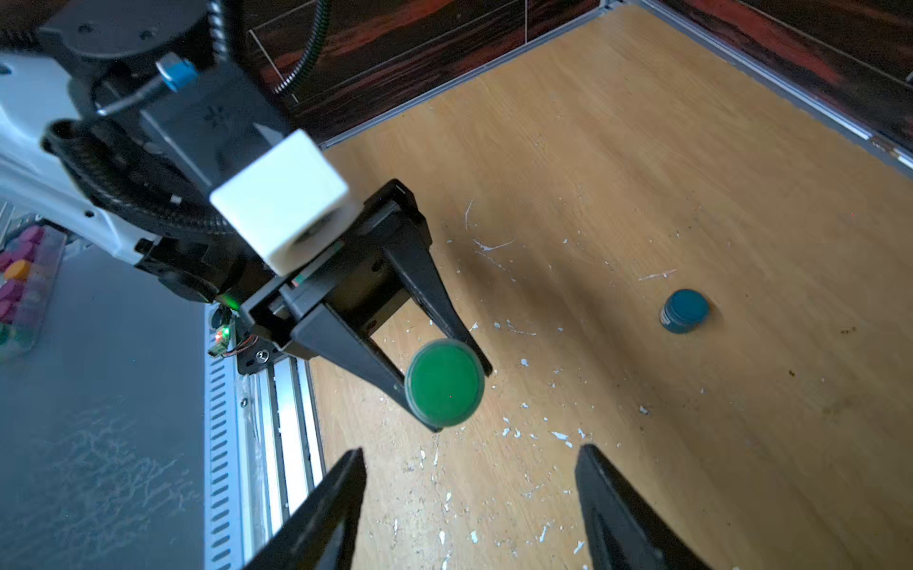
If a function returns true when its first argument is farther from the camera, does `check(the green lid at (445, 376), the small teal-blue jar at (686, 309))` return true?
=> no
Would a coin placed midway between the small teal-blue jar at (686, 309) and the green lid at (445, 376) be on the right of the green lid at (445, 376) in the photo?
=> yes
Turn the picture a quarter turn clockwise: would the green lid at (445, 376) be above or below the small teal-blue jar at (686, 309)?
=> above
